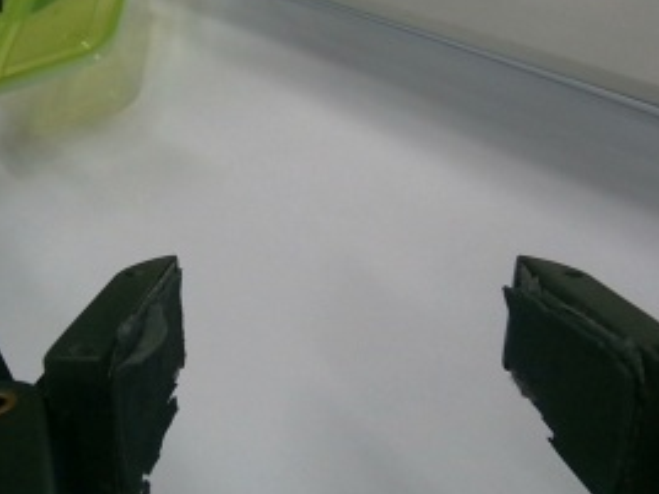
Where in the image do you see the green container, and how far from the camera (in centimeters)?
[60, 30], 35.9 cm
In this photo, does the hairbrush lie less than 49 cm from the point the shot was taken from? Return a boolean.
not in the image
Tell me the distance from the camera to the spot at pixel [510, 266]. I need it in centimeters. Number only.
21.7
